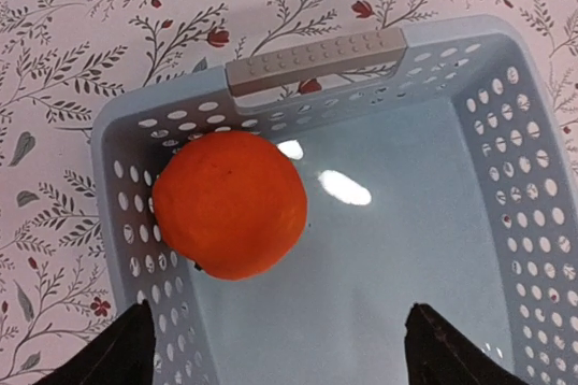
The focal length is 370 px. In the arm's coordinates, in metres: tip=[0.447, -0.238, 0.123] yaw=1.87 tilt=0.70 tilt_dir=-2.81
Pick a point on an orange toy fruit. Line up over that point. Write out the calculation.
Orange toy fruit: at (229, 203)
Going straight down, the gripper lands at: (285, 278)
Error right in the picture: about -0.022 m
Error up in the picture: about 0.039 m
Picture right, in the arm's axes = (cos(yaw), sin(yaw)) = (cos(1.87), sin(1.87)) = (-0.295, 0.956)
Picture up, in the arm's axes = (-sin(yaw), cos(yaw)) = (-0.956, -0.295)
Move = error right * picture right + error up * picture up = -0.022 * (-0.295, 0.956) + 0.039 * (-0.956, -0.295) = (-0.031, -0.033) m
New position = tip + move = (0.447, -0.238) + (-0.031, -0.033) = (0.416, -0.271) m
Length of the move = sqrt((-0.031)^2 + (-0.033)^2) = 0.045 m
Lined up already (within 0.02 m)? 0.045 >= 0.02, so no
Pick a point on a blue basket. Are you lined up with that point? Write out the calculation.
Blue basket: at (539, 209)
Going straight down, the gripper lands at: (285, 278)
Error right in the picture: about 0.133 m
Error up in the picture: about 0.031 m
Picture right, in the arm's axes = (cos(yaw), sin(yaw)) = (cos(1.87), sin(1.87)) = (-0.295, 0.956)
Picture up, in the arm's axes = (-sin(yaw), cos(yaw)) = (-0.956, -0.295)
Move = error right * picture right + error up * picture up = 0.133 * (-0.295, 0.956) + 0.031 * (-0.956, -0.295) = (-0.069, 0.118) m
New position = tip + move = (0.447, -0.238) + (-0.069, 0.118) = (0.378, -0.120) m
Length of the move = sqrt((-0.069)^2 + 0.118^2) = 0.137 m
Lined up (within 0.02 m)? 0.137 >= 0.02, so no
